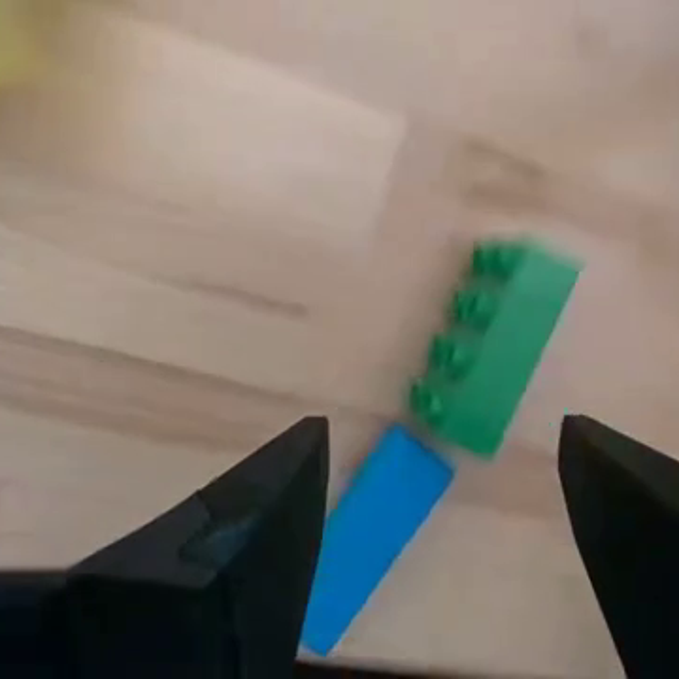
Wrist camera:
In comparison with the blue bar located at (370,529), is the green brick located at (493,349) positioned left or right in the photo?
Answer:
right
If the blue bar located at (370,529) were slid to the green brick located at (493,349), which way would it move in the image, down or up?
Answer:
up
